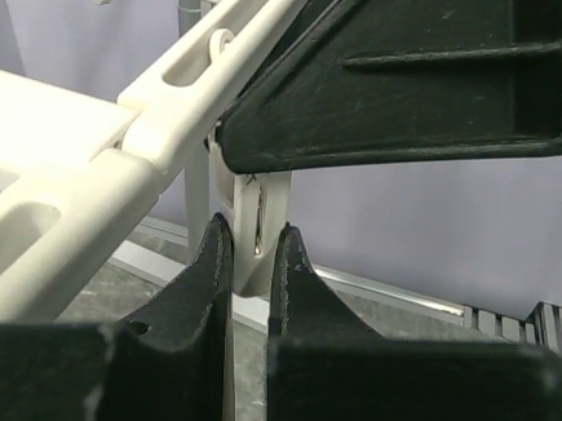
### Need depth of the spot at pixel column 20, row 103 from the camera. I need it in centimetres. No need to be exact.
about 11 cm

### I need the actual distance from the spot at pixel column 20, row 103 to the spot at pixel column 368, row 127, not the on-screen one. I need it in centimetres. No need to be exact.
about 8 cm

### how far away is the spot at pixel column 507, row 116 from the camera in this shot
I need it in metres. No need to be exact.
about 0.12 m

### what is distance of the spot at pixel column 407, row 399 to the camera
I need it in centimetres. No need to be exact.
about 3 cm

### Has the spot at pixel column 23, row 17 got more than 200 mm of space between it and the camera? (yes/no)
yes

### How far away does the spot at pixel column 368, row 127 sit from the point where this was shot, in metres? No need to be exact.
about 0.12 m

